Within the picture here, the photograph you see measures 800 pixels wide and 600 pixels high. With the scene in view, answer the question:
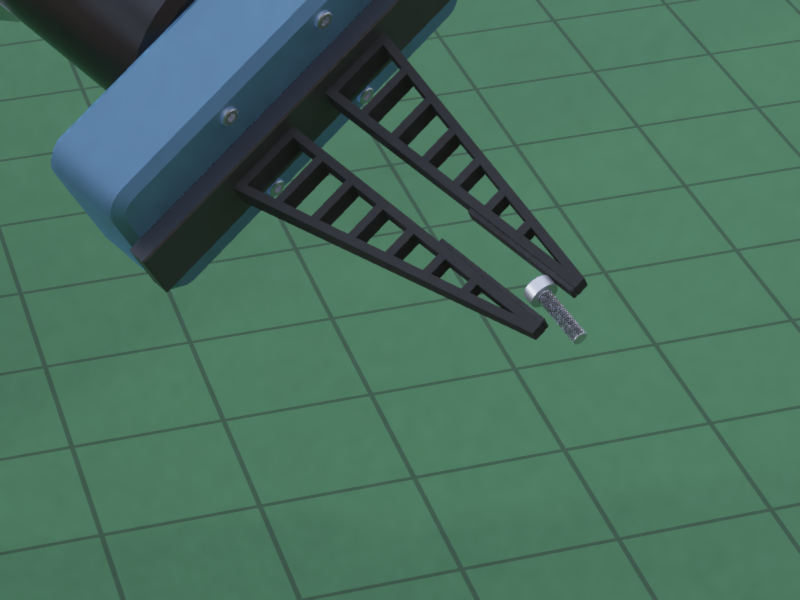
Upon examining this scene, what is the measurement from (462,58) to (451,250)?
19.27 inches

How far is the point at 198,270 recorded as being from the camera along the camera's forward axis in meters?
0.702

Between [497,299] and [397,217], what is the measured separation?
35 mm

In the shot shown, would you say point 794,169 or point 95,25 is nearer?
point 95,25

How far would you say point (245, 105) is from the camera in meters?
0.674

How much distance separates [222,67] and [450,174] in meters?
0.388

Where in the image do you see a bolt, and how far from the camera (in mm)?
(546,297), 646 mm

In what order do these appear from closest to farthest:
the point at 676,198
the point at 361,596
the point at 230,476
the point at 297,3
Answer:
the point at 297,3, the point at 361,596, the point at 230,476, the point at 676,198

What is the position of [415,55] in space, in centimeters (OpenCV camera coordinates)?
(0.7, -10.3, 114.2)

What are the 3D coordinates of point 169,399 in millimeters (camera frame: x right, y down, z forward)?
(-78, 34, 921)

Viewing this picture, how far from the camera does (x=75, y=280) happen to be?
990mm

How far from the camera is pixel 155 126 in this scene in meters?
0.668

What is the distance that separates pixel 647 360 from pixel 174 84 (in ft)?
1.015

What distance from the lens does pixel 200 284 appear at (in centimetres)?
98.6

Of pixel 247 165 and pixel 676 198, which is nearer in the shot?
pixel 247 165

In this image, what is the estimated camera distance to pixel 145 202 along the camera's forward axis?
66.8 centimetres

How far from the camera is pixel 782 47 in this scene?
1.142 meters

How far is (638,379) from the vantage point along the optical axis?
92.7cm
